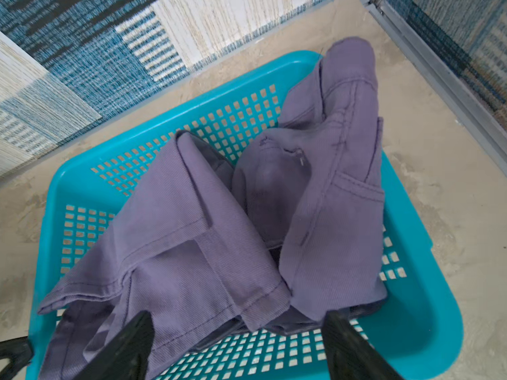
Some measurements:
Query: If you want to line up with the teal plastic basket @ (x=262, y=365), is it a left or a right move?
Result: right
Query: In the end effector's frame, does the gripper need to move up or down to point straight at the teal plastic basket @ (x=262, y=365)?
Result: down
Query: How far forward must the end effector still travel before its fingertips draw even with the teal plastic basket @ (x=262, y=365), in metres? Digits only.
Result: 0.038
